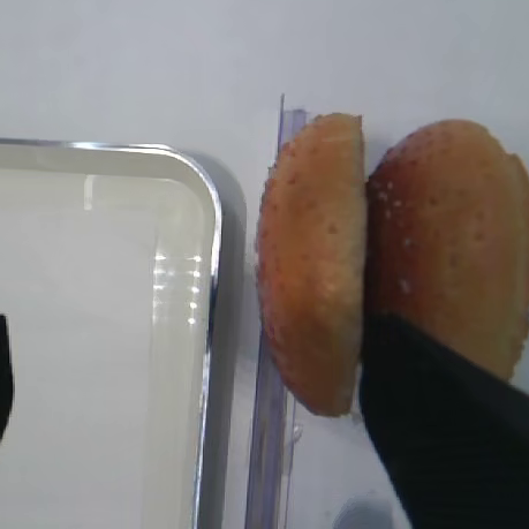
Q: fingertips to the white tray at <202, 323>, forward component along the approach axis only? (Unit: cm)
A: Roughly 11.0cm.
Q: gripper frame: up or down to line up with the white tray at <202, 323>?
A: Down.
